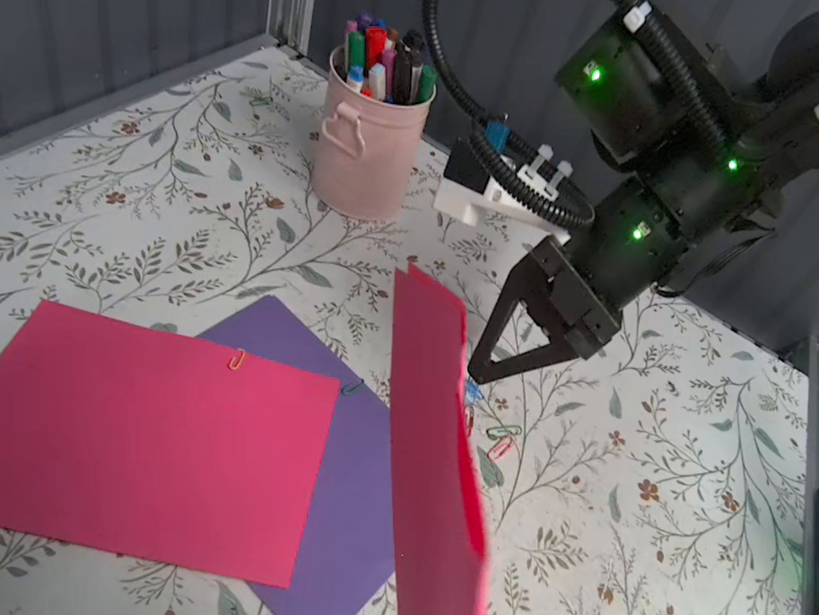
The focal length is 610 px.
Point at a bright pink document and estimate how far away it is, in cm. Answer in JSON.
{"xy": [154, 452], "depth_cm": 37.7}
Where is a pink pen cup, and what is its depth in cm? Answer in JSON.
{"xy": [370, 133], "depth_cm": 50.8}
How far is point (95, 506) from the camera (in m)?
0.347
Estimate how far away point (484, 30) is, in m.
0.674
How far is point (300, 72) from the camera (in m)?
0.696
